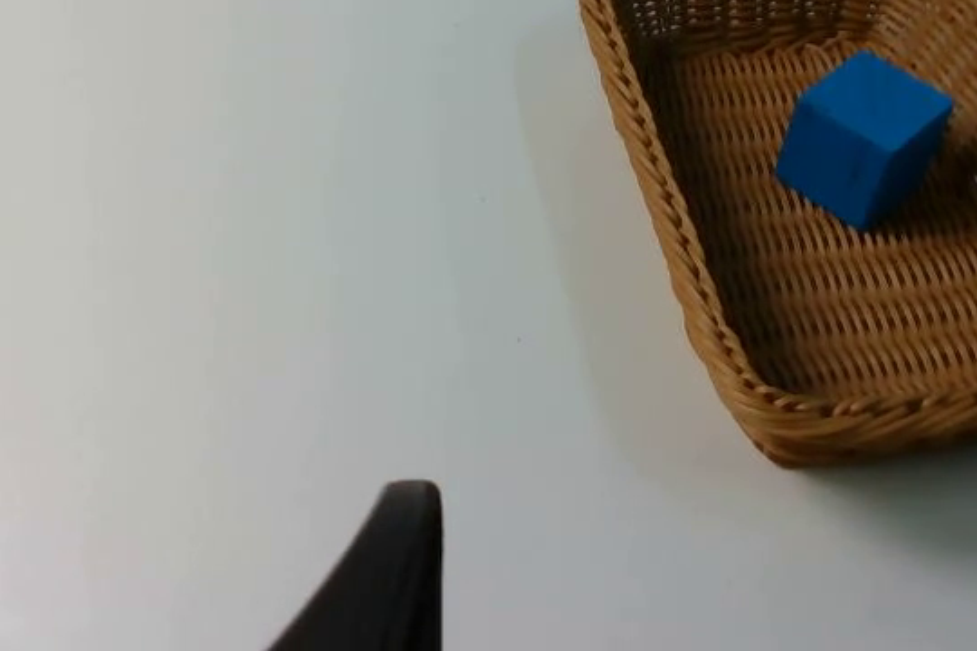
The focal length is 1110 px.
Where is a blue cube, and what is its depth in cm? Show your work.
Pixel: (863, 134)
Edges: (823, 206), (899, 70)
Apparent size = √((899 − 823)² + (206 − 70)²) = 156 px
True size ≈ 6.9 cm
Depth = focal length × true size ÷ apparent size = 1110 × 6.9 ÷ 156 = 49.1 cm
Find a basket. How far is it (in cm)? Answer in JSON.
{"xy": [847, 344], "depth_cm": 47.7}
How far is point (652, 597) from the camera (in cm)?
41.0
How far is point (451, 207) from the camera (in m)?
0.54
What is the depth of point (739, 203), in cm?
52.9
